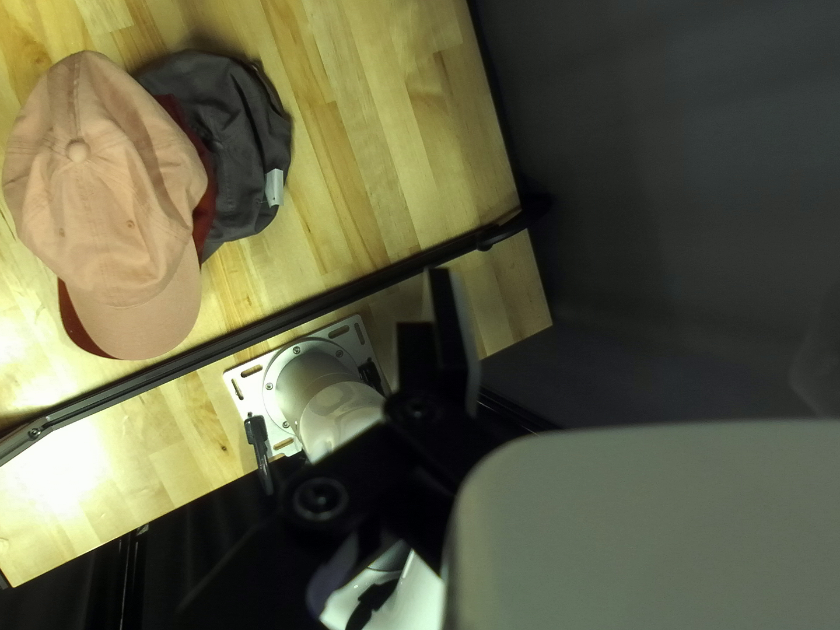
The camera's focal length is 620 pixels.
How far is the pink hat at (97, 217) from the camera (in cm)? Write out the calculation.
Actual size ~ 16.6 cm
Edges: (40, 258), (194, 148)
Size in pixels = sqrt((194 - 40)**2 + (258 - 148)**2) = 189 px
Distance = focal length * actual size / size in pixels = 620 * 16.6 / 189 = 54.5 cm
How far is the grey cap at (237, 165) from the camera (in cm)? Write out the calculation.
Actual size ~ 18.7 cm
Edges: (194, 50), (261, 230)
Size in pixels = sqrt((261 - 194)**2 + (230 - 50)**2) = 192 px
Distance = focal length * actual size / size in pixels = 620 * 18.7 / 192 = 60.4 cm
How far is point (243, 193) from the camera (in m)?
0.641
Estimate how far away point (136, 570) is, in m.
1.039
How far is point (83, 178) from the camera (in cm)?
52.2
